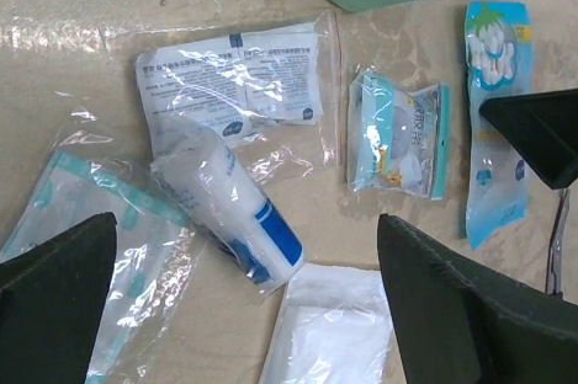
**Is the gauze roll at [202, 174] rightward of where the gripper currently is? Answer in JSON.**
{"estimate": false}

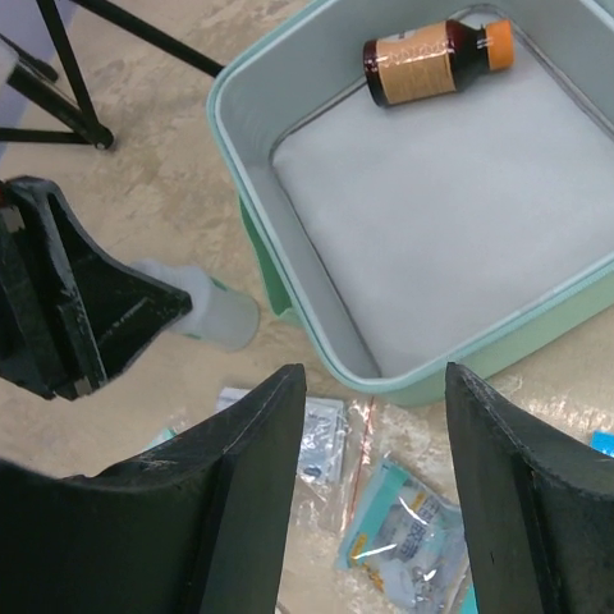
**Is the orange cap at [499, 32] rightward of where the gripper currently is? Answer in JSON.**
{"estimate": true}

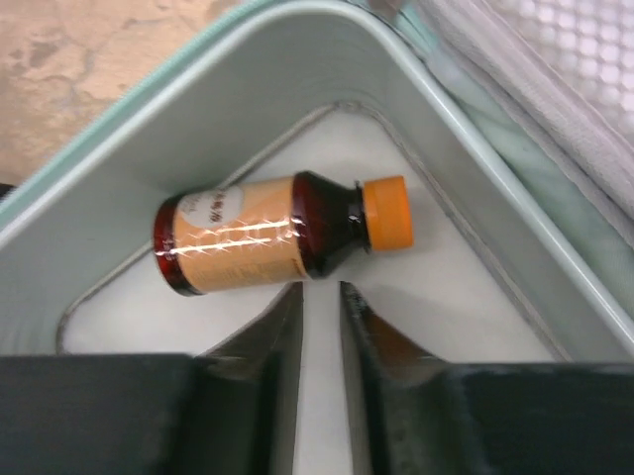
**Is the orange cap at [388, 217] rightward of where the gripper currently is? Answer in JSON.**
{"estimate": true}

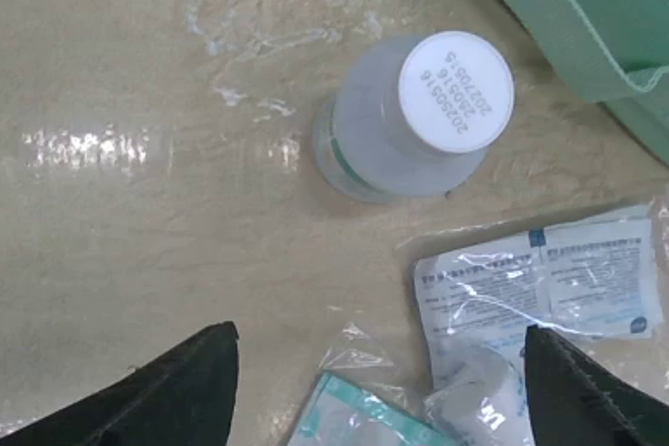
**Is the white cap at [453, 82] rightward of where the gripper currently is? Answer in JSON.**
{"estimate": true}

